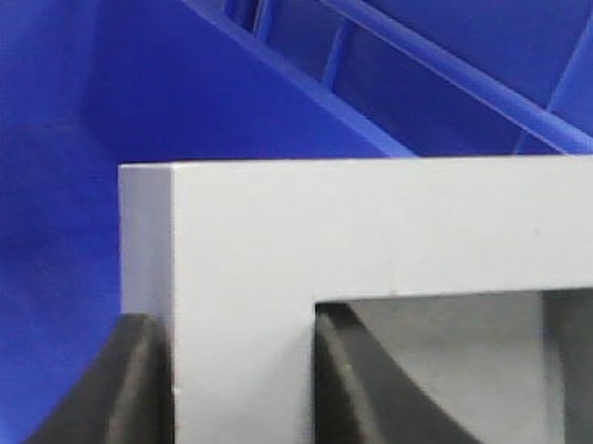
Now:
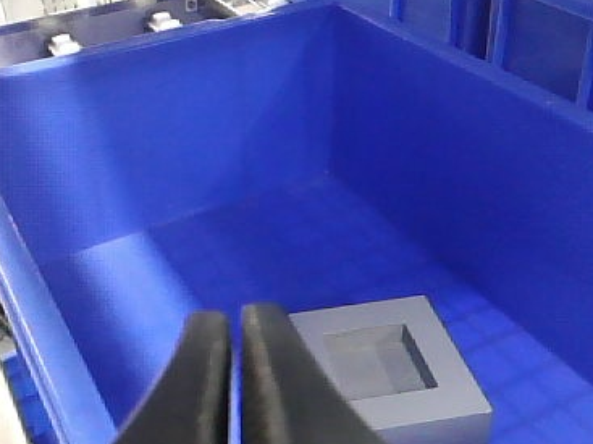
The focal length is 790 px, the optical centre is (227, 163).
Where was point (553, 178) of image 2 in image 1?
[274, 140]
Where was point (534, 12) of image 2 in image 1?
[297, 0]
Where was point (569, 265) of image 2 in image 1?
hidden
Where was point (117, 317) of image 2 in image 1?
out of view
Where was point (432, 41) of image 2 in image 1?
out of view
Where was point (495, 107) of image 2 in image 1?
[235, 66]
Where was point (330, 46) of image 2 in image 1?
out of view
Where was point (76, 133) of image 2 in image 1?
out of view
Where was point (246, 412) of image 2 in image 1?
on the gripper
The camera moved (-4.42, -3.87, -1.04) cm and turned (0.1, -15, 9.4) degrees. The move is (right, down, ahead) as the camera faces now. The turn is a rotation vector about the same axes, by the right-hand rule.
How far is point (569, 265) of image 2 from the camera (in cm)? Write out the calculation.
Match in image 1: hidden, so can't triangulate
Estimated depth ≈ 49.6 cm
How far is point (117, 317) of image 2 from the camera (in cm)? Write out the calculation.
Match in image 1: out of view, so can't triangulate
Estimated depth ≈ 58.3 cm
